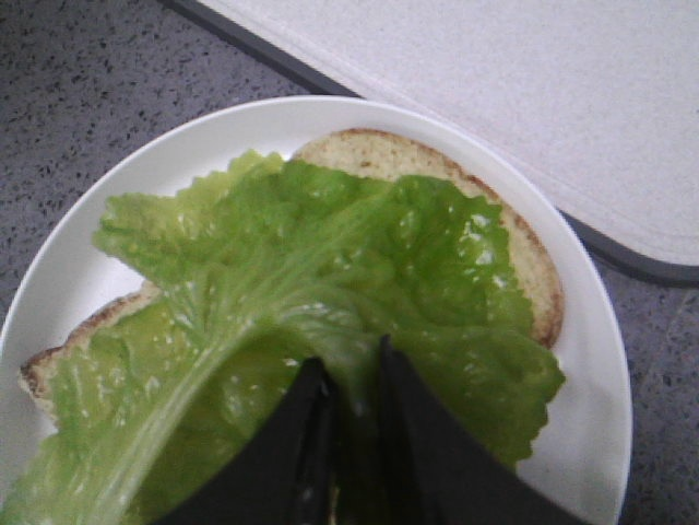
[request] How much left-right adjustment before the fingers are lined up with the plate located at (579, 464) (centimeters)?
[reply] 6.4 centimeters to the right
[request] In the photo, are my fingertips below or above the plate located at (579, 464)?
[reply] above
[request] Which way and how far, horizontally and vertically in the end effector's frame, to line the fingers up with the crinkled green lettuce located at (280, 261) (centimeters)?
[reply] 1.9 centimeters to the left; 2.3 centimeters up
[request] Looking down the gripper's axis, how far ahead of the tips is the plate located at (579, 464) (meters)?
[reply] 0.027 meters
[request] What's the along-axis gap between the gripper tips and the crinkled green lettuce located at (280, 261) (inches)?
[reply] 0.9 inches
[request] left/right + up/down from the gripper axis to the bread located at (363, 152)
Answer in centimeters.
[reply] 0.2 centimeters to the right; 3.8 centimeters up
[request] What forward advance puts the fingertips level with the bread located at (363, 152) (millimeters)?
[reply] 83 millimeters
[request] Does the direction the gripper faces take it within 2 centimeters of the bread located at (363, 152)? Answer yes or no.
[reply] no
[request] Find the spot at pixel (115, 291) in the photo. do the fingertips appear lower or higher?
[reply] lower
